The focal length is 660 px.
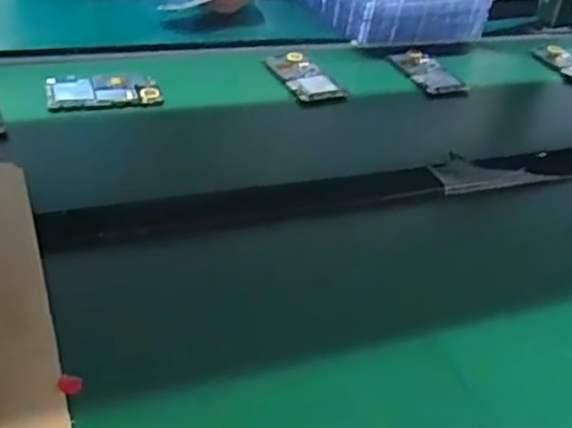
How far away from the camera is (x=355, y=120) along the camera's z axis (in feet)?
2.75

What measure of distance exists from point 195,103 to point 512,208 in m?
0.36

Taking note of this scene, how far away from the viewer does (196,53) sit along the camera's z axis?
33.79 inches

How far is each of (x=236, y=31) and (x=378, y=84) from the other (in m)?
0.32

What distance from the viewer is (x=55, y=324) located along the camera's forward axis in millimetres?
470

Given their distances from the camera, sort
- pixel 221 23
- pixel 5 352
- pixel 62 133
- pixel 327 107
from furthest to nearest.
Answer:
1. pixel 221 23
2. pixel 327 107
3. pixel 62 133
4. pixel 5 352

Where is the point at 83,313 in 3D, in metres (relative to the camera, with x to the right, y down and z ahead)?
(-0.150, 0.073, 0.486)

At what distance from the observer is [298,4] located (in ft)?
3.41

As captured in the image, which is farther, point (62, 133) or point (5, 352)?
point (62, 133)

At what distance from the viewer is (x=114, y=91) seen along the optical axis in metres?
0.74

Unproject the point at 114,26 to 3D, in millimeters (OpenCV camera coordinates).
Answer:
(-308, -338, 1185)

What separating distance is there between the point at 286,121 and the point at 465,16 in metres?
0.34

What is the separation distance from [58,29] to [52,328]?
2.705 feet

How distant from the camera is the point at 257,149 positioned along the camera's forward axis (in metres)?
0.79

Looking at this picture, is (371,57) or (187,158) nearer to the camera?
(187,158)

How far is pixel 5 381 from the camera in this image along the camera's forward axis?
0.42 metres

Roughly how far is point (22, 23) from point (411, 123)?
0.69m

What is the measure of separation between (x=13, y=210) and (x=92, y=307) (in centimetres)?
11.4

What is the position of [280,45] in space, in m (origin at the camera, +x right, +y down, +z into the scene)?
(-0.007, -0.231, 0.911)

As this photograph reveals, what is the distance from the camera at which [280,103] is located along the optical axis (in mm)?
792

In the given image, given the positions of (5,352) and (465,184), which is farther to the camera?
(465,184)

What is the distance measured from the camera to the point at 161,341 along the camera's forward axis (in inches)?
19.01

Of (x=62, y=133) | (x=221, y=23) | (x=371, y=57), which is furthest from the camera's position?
(x=221, y=23)
